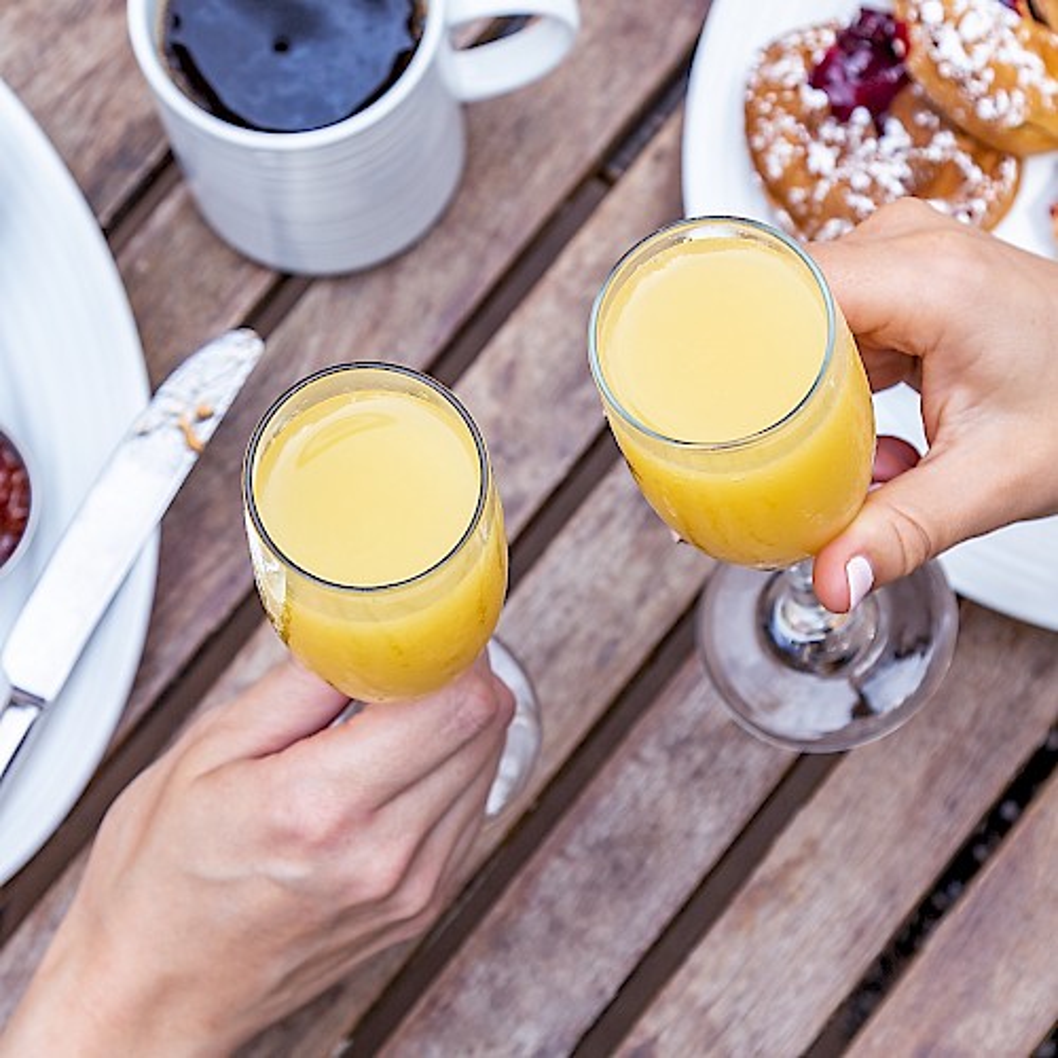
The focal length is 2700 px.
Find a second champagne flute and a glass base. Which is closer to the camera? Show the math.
Second champagne flute: pixel (764, 477), depth ≈ 57.2 cm
Glass base: pixel (830, 665), depth ≈ 73.0 cm
Depths: 57.2 < 73.0
Closer: second champagne flute
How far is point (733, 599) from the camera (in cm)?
72.6
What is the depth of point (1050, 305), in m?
0.617
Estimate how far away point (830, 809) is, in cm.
70.0
